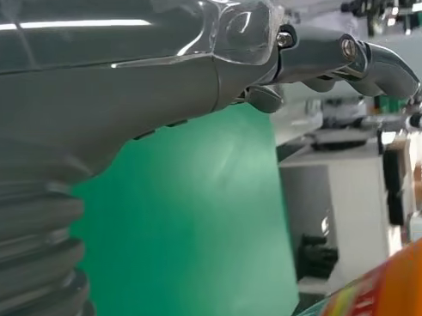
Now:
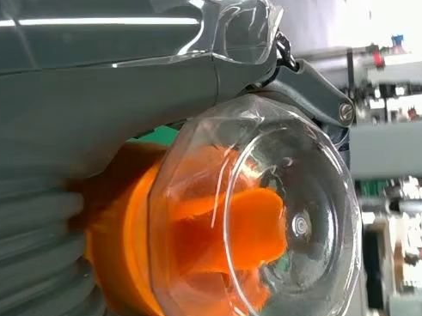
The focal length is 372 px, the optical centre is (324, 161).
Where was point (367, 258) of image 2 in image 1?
[387, 176]
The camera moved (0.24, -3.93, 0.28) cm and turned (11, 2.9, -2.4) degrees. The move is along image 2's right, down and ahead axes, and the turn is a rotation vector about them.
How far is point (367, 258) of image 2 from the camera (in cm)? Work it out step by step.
In image 1: (387, 176)
Lens distortion: small
Corrected for the turn = (387, 176) rotated by (-11, -2.9, 2.4) degrees = (367, 251)
Disparity in y = 251 − 258 = -7 px, too small to triangulate
Depth by eye ≈ 255.4 cm
